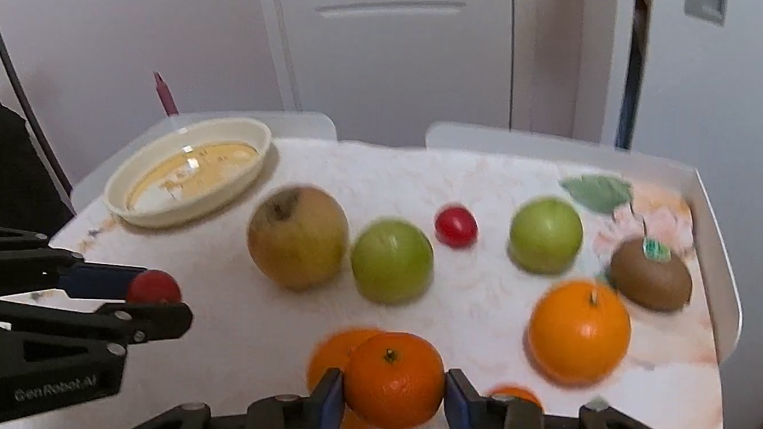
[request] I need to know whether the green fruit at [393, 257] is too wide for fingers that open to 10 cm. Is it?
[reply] No
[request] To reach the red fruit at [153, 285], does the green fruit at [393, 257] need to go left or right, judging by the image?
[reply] Left
